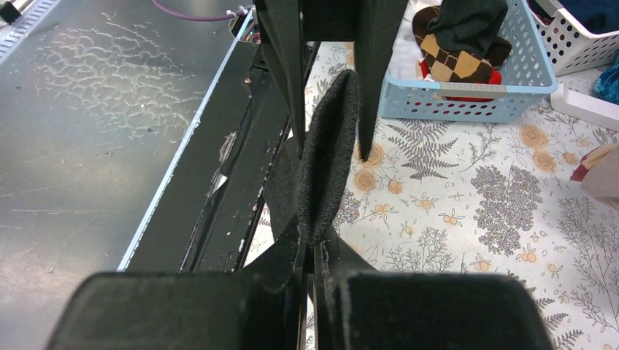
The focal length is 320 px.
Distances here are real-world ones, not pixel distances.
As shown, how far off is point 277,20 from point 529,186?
418 mm

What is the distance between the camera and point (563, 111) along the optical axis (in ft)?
1.503

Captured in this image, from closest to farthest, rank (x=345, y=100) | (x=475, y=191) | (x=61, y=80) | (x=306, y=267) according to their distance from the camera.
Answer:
(x=306, y=267), (x=345, y=100), (x=475, y=191), (x=61, y=80)

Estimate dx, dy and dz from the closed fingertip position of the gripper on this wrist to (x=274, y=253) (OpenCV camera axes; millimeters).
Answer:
(-10, 4, -56)

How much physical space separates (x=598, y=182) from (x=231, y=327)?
0.367m

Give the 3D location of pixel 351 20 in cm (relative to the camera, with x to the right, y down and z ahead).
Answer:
(2.1, -8.7, 17.3)

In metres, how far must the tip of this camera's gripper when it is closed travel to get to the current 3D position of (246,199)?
0.261

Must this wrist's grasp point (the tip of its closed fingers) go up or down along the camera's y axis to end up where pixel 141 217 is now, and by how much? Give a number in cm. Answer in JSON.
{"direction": "down", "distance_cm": 2.9}

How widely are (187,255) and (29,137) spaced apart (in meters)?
0.296

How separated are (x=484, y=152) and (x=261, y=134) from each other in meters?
0.309

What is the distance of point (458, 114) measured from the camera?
0.434 metres

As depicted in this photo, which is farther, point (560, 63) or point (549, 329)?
point (560, 63)

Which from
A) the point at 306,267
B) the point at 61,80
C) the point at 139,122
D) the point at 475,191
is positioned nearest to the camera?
the point at 306,267

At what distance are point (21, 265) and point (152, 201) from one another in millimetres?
154

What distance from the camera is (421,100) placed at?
16.14 inches

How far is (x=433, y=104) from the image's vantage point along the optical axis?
41.5cm

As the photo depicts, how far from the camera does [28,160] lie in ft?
1.367

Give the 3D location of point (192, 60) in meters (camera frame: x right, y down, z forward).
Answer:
(-0.190, -0.187, 0.498)

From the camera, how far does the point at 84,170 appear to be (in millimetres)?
411

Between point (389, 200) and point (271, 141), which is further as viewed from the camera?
point (271, 141)

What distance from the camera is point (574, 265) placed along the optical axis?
14.44 inches

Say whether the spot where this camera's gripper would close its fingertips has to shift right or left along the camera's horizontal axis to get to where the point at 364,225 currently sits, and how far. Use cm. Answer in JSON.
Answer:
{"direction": "right", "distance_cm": 6.4}

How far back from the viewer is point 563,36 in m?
0.455

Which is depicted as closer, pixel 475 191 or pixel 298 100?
pixel 298 100

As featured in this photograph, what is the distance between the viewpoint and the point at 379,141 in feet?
1.440

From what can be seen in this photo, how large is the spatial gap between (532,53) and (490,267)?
289mm

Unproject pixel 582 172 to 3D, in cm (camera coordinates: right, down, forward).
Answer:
(26.6, -0.6, 30.7)
